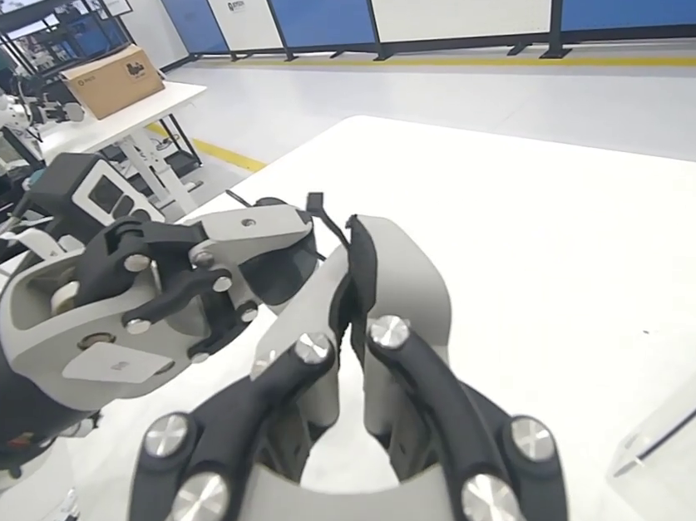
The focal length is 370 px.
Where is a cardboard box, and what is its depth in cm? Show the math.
Position in the image: (107, 85)
Opposite edges: (76, 97), (151, 63)
Apparent size = √((151 - 76)² + (97 - 63)²) = 82 px
True size ≈ 29.6 cm
Distance = focal length × true size / apparent size = 370 × 29.6 / 82 = 133.6 cm
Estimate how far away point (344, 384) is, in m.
0.293
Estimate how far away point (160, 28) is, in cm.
419.1
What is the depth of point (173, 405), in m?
0.321
